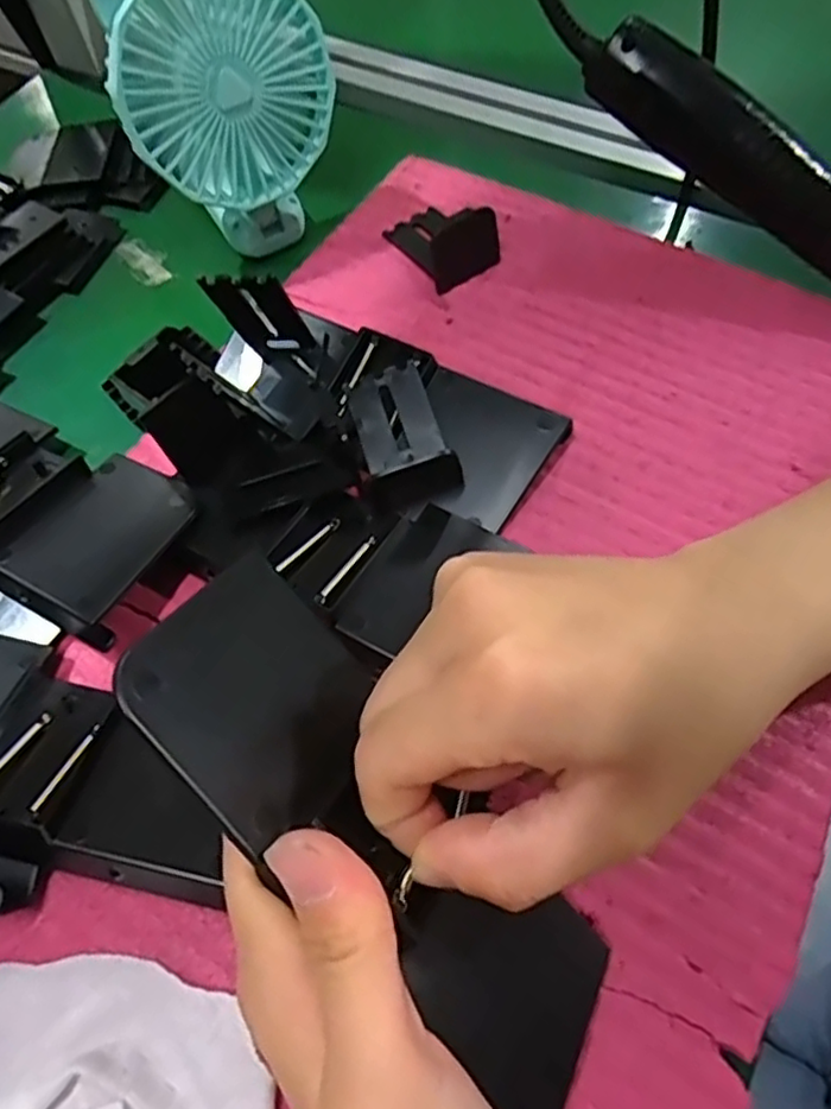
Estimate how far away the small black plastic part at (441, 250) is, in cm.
37.6
